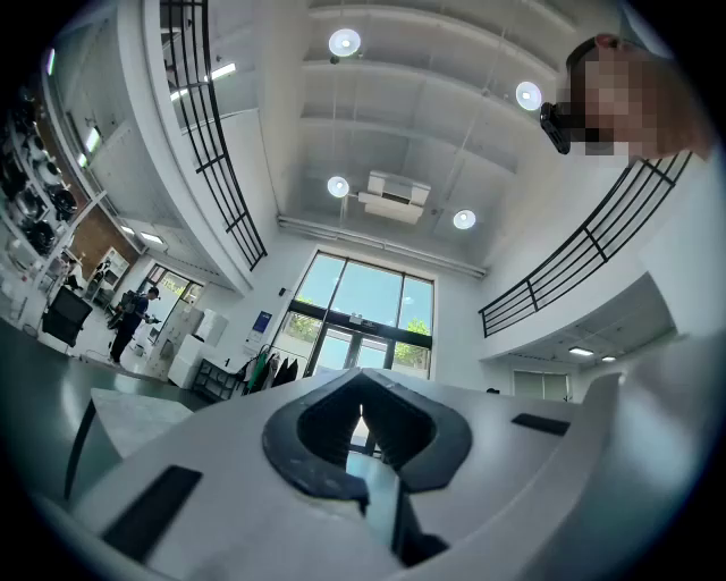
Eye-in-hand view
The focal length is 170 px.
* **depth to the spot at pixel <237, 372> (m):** 2.65
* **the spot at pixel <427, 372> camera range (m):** 3.61
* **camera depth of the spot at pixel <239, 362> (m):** 2.90
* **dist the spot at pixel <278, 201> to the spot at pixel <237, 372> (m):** 4.42
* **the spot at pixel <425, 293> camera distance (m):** 4.75
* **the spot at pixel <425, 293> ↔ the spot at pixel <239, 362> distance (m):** 4.89
